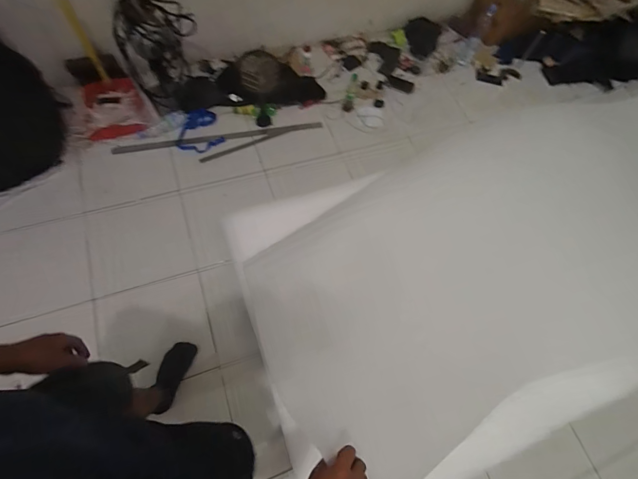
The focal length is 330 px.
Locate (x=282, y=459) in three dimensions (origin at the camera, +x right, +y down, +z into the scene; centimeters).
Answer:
(-12.5, 76.0, 114.0)

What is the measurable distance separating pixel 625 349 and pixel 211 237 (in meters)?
1.65

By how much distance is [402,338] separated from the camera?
95.3cm

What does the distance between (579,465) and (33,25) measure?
2.70m

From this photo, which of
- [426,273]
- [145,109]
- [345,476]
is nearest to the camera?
[345,476]

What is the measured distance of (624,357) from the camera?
3.876 feet

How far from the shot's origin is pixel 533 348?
3.537 feet

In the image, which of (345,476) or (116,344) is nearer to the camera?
(345,476)

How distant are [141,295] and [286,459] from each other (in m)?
0.81

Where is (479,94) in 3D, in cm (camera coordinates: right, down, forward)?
(96.7, -86.8, 198.1)

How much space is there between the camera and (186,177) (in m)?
1.52

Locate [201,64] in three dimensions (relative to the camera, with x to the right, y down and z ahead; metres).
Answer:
(-0.648, -0.965, 1.817)

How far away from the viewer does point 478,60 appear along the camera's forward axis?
6.448ft

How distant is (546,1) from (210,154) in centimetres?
203.8

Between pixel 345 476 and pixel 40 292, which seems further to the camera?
pixel 40 292

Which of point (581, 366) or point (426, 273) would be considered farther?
point (581, 366)

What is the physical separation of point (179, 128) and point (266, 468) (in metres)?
1.49

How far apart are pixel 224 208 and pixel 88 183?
0.59 metres

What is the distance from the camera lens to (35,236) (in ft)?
4.33

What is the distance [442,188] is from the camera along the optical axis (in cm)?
102.7

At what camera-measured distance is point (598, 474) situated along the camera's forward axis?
45.69 inches

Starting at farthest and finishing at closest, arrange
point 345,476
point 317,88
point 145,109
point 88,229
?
point 317,88
point 145,109
point 88,229
point 345,476

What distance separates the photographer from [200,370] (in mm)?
1199
